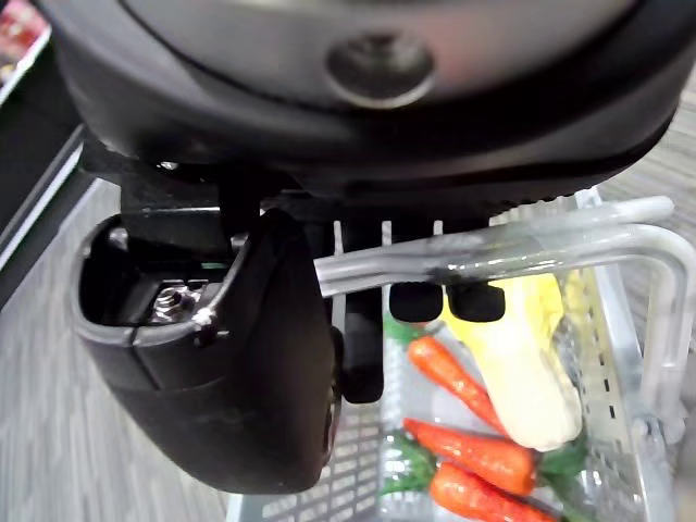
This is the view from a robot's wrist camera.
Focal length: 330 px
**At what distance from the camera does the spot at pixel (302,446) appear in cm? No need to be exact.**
7

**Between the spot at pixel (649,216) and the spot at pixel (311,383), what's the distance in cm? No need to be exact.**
11

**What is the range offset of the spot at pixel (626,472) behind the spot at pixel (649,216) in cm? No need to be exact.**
7

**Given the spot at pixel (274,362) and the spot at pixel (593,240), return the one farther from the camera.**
spot at pixel (593,240)

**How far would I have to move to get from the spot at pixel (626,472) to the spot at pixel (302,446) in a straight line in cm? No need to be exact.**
19

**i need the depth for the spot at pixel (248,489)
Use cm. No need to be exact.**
7

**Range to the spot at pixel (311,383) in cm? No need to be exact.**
7

